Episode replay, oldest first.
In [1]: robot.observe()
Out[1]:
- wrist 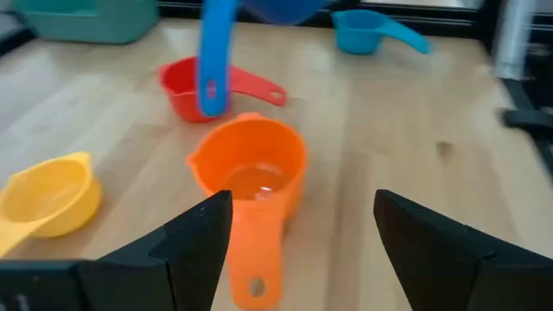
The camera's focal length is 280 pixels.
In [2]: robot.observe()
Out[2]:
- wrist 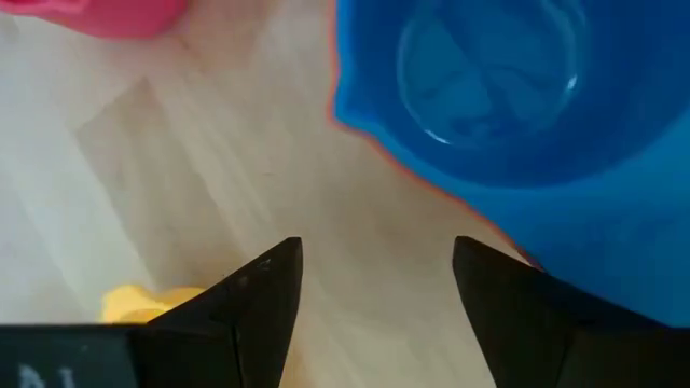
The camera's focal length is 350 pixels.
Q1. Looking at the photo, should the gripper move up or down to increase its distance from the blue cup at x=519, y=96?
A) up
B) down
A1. B

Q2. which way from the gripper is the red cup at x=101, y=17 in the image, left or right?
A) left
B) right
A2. A

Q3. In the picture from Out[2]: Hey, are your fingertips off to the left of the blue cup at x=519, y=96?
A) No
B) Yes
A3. B

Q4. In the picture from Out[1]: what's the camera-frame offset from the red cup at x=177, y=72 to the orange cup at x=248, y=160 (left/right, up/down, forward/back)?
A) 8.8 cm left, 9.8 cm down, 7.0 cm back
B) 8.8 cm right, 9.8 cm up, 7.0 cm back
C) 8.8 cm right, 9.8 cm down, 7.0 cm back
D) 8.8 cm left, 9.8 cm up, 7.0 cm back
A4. C

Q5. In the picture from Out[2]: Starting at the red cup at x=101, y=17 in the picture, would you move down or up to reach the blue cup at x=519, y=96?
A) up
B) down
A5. B

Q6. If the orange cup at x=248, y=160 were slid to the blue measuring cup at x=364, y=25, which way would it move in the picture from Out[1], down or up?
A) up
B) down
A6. A

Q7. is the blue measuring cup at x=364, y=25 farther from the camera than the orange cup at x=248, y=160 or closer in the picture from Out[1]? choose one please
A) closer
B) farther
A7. B

